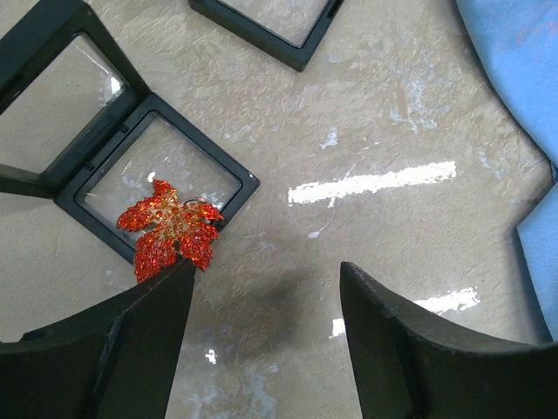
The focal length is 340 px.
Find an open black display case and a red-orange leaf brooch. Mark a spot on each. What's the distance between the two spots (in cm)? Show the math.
Open black display case: pixel (206, 146), depth ≈ 16.2 cm
Red-orange leaf brooch: pixel (170, 230), depth ≈ 15.3 cm
Gap across the image ≈ 4.2 cm
Depth gap = 16.2 − 15.3 = 0.9 cm
Distance = √(gap across the image² + depth gap²) = √(4.2² + 0.9²) = 4.3 cm
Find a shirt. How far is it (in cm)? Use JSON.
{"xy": [523, 105], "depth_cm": 18.3}
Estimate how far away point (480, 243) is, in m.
0.18
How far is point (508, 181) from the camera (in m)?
0.19
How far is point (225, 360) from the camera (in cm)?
16.9
